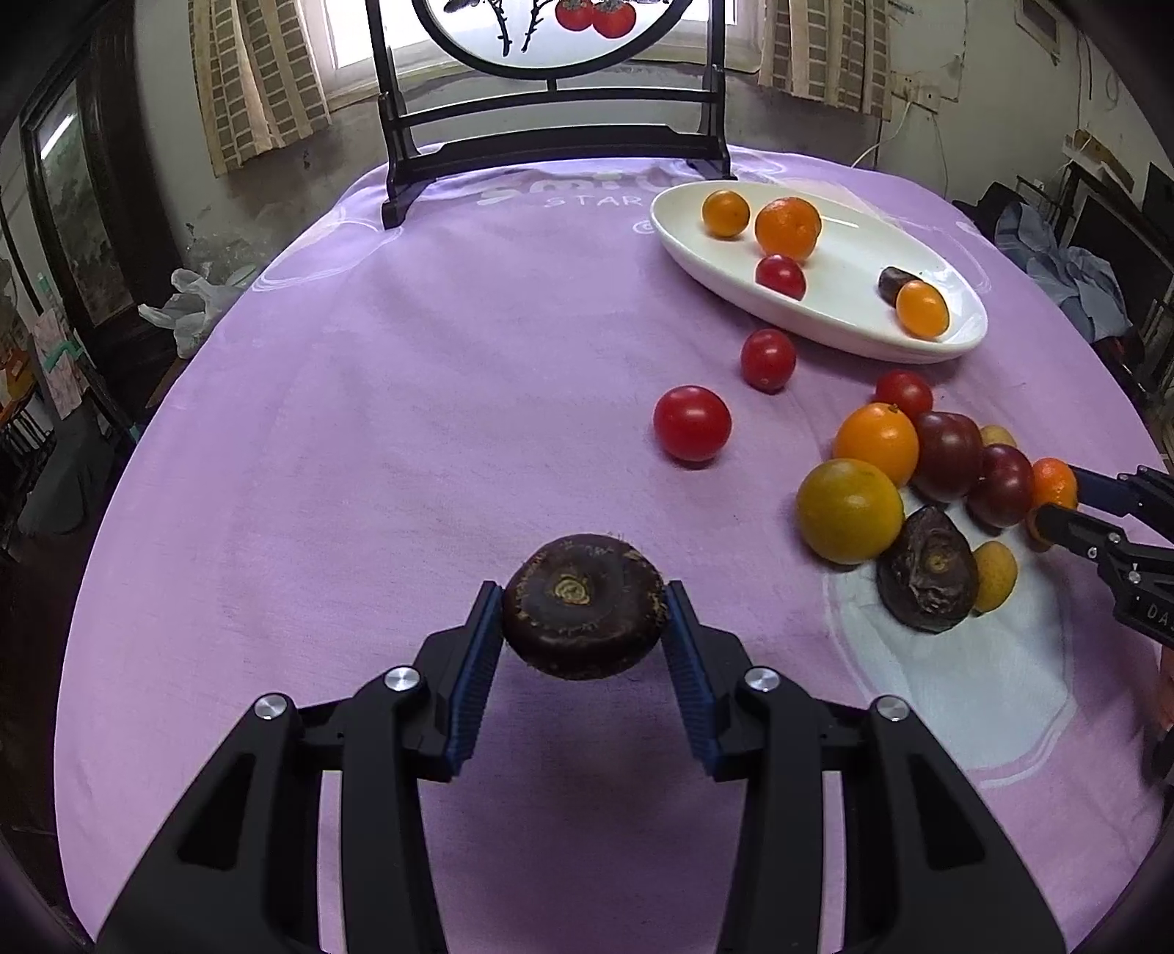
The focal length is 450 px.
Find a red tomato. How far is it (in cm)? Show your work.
Position in the image: (690, 419)
Edge pixels: (653, 423), (731, 423)
Apparent size = 731 - 653 = 78 px
True size ~ 3.0 cm
Depth = focal length * true size / apparent size = 450 * 3.0 / 78 = 17.3 cm
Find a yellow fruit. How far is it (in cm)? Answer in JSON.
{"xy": [850, 508], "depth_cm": 13.2}
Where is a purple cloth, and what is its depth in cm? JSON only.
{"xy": [430, 398], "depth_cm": 20.7}
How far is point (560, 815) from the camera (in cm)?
10.7
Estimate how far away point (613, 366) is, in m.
0.215
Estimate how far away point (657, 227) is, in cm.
23.8
